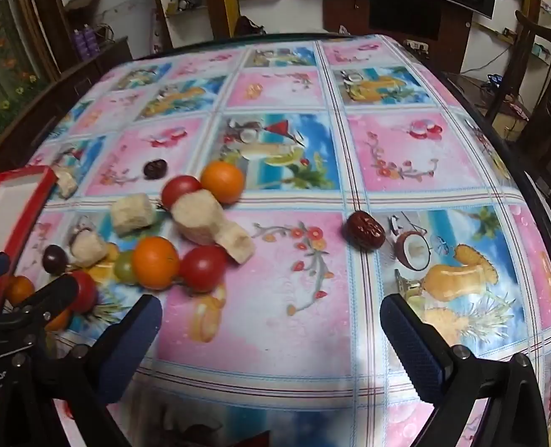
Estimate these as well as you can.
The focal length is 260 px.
- nearer of the point at (170, 417) and the point at (429, 178): point at (170, 417)
- nearer of the point at (489, 245) and the point at (240, 137): point at (489, 245)
- nearer of the point at (310, 29) and the point at (370, 345): point at (370, 345)
